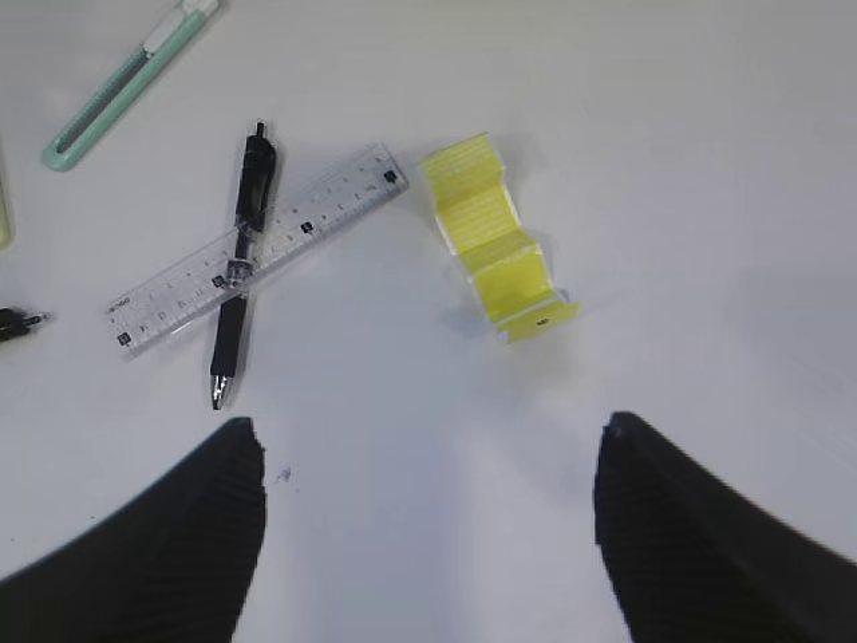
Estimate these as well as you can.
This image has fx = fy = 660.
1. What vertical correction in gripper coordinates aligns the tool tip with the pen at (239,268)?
Down 4.8 cm.
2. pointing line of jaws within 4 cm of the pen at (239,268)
Nope.
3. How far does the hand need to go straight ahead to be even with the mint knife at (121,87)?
27.8 cm.
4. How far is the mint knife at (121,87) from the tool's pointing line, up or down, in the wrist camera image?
Up 2.8 cm.
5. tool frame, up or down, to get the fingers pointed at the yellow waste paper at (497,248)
Down.
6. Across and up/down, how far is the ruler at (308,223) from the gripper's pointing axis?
Left 5.4 cm / down 2.9 cm.
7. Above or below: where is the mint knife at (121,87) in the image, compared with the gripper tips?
Above.
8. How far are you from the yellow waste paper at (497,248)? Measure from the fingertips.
20.6 cm.
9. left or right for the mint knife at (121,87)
Left.
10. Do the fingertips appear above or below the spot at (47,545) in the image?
Above.
